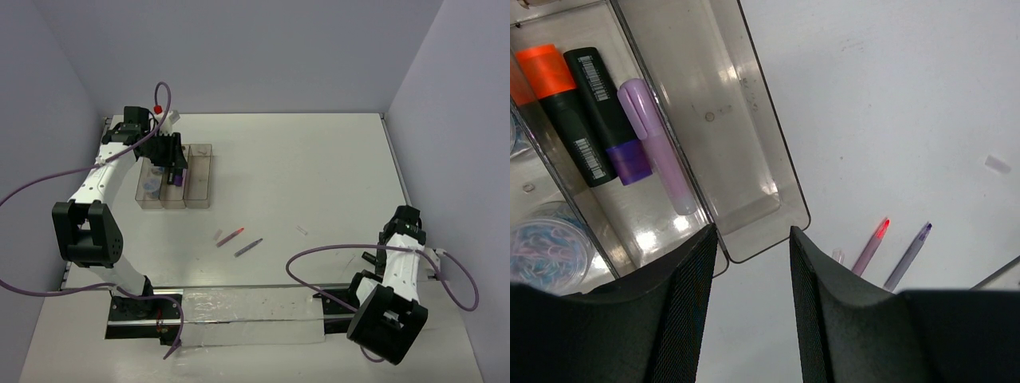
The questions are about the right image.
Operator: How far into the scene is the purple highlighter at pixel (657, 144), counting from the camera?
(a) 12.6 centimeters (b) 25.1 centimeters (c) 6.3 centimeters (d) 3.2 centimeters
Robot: b
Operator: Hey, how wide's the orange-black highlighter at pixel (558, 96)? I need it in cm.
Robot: 2.5 centimeters
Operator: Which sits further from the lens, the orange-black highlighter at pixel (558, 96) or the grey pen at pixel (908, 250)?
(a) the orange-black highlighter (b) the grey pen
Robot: b
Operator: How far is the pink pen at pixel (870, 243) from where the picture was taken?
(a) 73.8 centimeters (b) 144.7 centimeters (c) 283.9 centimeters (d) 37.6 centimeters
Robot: d
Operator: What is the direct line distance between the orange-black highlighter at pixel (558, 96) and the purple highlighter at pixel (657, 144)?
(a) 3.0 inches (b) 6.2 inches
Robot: a
